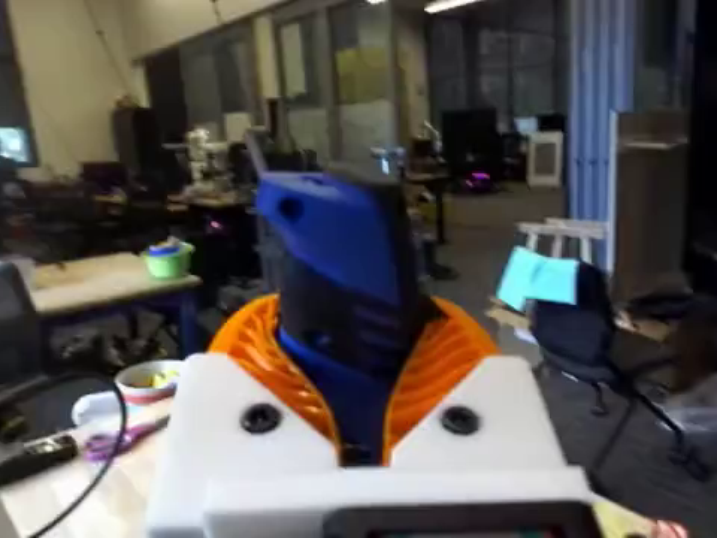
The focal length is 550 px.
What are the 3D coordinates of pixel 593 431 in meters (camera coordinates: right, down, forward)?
(0.933, 0.644, 2.190)

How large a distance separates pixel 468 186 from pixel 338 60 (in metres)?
1.630

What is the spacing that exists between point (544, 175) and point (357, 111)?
1.733 metres

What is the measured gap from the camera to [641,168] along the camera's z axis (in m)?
3.321

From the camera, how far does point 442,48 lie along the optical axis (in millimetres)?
4841

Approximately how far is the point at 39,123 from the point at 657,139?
512.1 centimetres

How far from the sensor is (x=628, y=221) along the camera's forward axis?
3.300 m

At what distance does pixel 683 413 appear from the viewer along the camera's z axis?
2.147 meters

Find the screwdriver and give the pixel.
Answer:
(339,284)

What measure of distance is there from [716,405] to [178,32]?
17.354 feet

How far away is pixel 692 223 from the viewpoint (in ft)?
11.713

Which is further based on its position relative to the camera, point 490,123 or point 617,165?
point 490,123

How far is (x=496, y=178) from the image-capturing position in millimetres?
4825

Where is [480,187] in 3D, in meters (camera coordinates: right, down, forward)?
(1.079, -0.724, 4.863)

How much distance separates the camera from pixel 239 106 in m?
5.296

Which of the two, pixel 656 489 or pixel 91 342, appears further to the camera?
pixel 91 342

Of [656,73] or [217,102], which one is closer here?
[656,73]

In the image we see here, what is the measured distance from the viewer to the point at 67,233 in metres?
3.812
